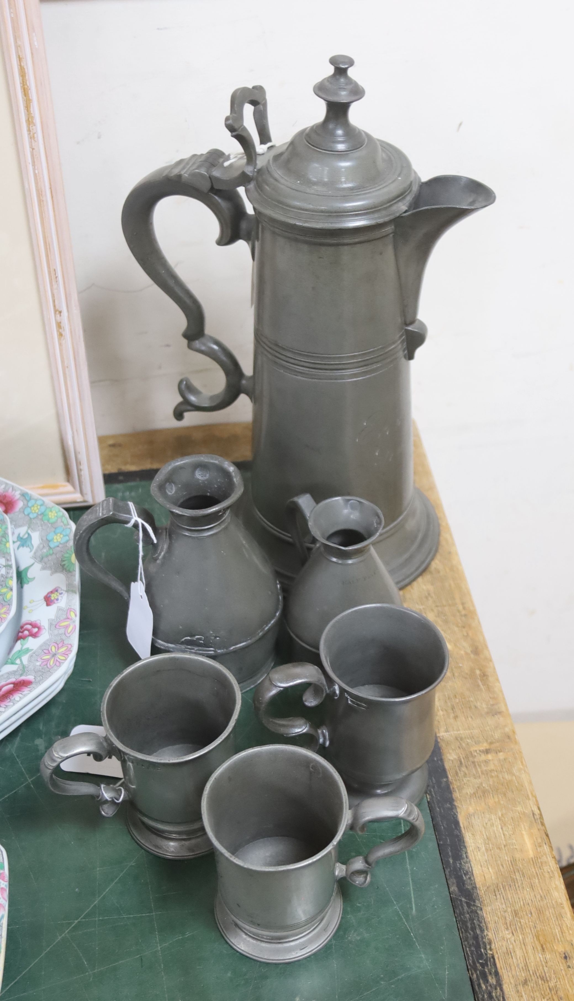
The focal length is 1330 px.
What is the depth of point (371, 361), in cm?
89.0
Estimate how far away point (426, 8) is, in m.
1.004
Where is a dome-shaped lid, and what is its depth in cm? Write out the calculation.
Location: (334, 169)
Opposite edges: (264, 217), (378, 139)
Size in pixels = sqrt((378 - 264)^2 + (217 - 139)^2) = 138 px
Actual size ≈ 8.7 cm
Distance from the camera = focal length * actual size / size in pixels = 1330 * 8.7 / 138 = 83.8 cm
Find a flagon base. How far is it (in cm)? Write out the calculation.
Location: (390, 548)
Opposite edges: (256, 538), (438, 543)
Size in pixels = sqrt((438 - 256)^2 + (543 - 538)^2) = 182 px
Actual size ≈ 13.7 cm
Distance from the camera = focal length * actual size / size in pixels = 1330 * 13.7 / 182 = 100.1 cm
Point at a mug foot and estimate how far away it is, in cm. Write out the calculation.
Location: (278, 944)
Opposite edges: (224, 938), (335, 932)
Size in pixels = sqrt((335 - 224)^2 + (938 - 932)^2) = 111 px
Actual size ≈ 6.5 cm
Distance from the camera = focal length * actual size / size in pixels = 1330 * 6.5 / 111 = 77.9 cm
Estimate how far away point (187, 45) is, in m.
0.989
